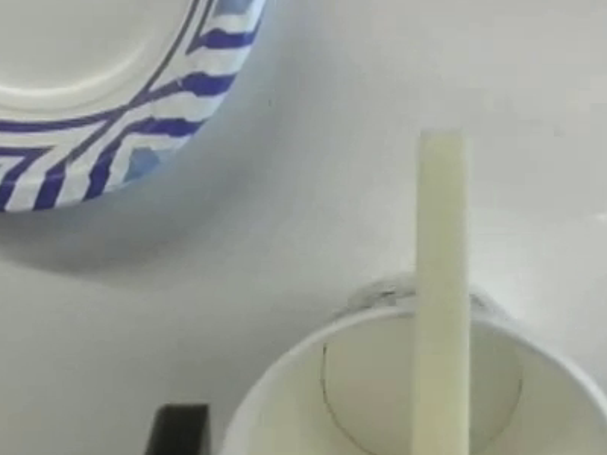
the point at column 556, row 422 camera range (centimeters): 27.4
the point at column 349, row 419 observed depth (centimeters): 33.6
measured distance the point at column 349, row 419 to the point at column 556, row 422 (centimeters): 8.0
